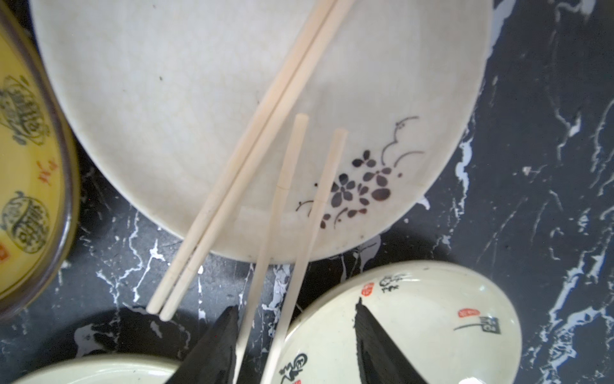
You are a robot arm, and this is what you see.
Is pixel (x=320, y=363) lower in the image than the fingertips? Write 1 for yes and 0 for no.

1

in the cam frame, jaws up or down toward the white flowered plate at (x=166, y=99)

up

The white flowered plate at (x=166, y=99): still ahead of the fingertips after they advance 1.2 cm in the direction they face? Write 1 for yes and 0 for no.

1

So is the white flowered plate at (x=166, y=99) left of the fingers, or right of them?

left

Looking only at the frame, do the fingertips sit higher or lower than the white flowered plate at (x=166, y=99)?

lower

